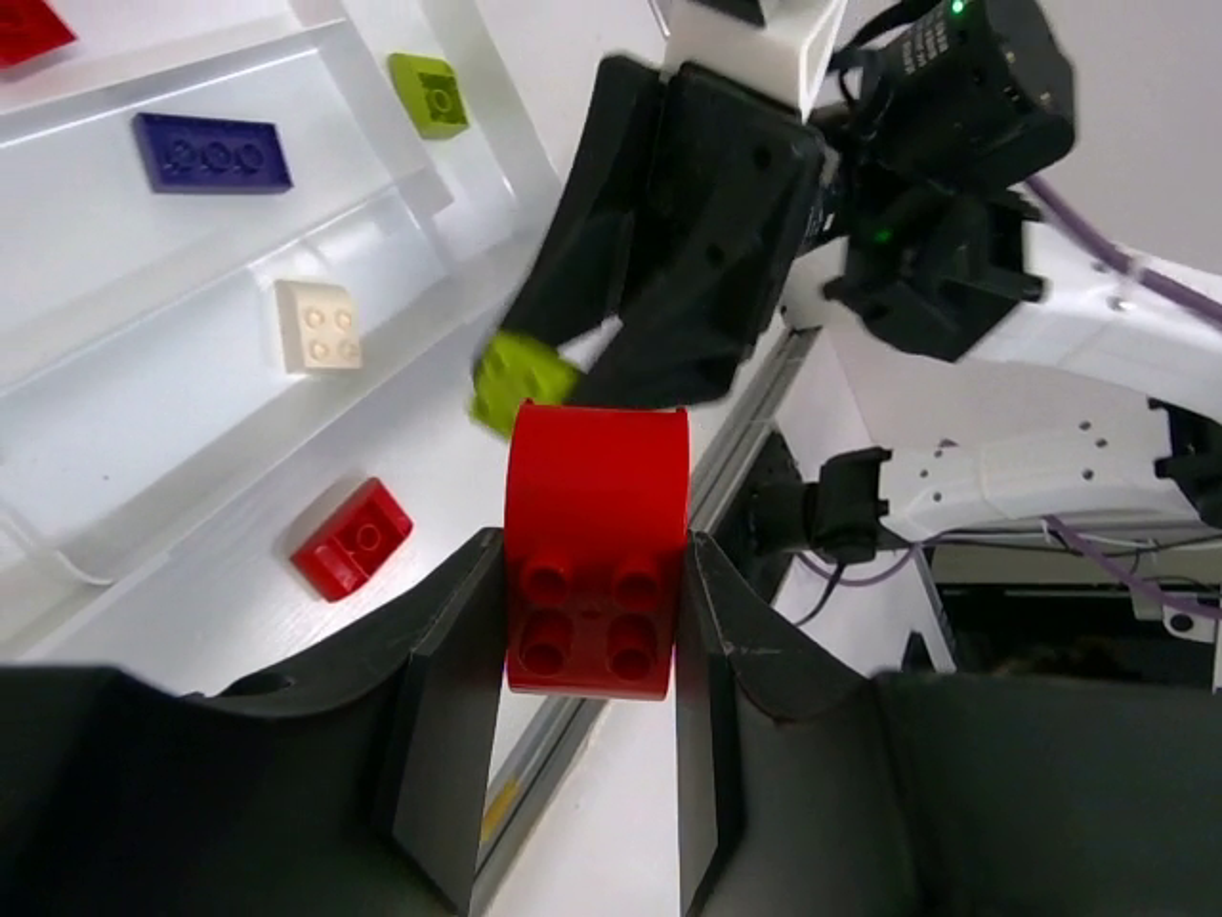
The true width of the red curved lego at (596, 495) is 3.1cm.
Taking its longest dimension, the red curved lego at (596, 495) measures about 5.3cm.
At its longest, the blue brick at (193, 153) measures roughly 6.5cm.
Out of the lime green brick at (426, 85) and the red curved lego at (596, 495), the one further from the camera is the lime green brick.
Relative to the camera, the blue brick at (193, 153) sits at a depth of 34.0cm.
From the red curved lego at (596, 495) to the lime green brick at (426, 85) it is 40.6cm.
